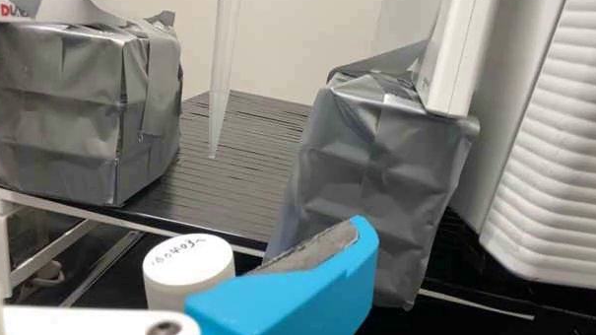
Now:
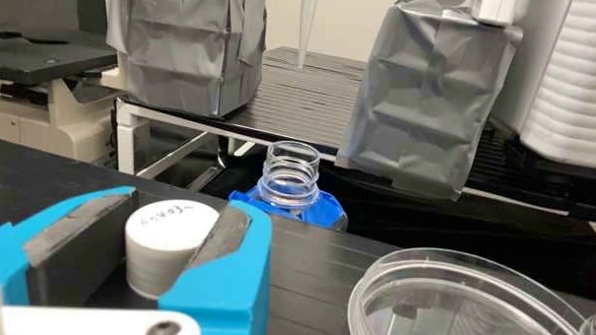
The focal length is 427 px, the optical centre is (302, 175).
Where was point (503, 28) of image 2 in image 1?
[457, 119]
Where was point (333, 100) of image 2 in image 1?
[268, 163]
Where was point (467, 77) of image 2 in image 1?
[416, 173]
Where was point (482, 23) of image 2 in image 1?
[431, 113]
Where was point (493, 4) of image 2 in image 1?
[444, 94]
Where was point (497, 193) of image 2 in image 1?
[455, 295]
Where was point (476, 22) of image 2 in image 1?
[424, 111]
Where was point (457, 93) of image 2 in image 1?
[405, 191]
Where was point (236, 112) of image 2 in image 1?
[143, 193]
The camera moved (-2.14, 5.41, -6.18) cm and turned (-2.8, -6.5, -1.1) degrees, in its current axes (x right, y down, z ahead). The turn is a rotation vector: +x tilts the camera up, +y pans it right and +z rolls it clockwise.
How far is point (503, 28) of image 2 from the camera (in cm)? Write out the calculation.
In image 1: (457, 119)
Lens distortion: small
With the camera's turn undone = (457, 119) rotated by (2.8, 6.5, 1.1) degrees = (517, 98)
Disparity in y = 98 − 28 = 70 px
Pixels from centre = 98 − 175 = -77 px
Depth = (focal length × move down − pixels from centre × move ahead) / disparity = (427 × 5.41 − (-77) × (-6.18)) / 70 = (2310.07 − 475.86) / 70 = 1834.21 / 70 = 26.2 cm
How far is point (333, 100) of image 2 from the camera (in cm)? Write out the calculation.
In image 1: (268, 163)
Lens distortion: small
With the camera's turn undone = (268, 163) rotated by (2.8, 6.5, 1.1) degrees = (317, 142)
Disparity in y = 142 − 100 = 42 px
Pixels from centre = 142 − 175 = -33 px
Depth = (focal length × move down − pixels from centre × move ahead) / disparity = (427 × 5.41 − (-33) × (-6.18)) / 42 = (2310.07 − 203.94) / 42 = 2106.13 / 42 = 50.1 cm
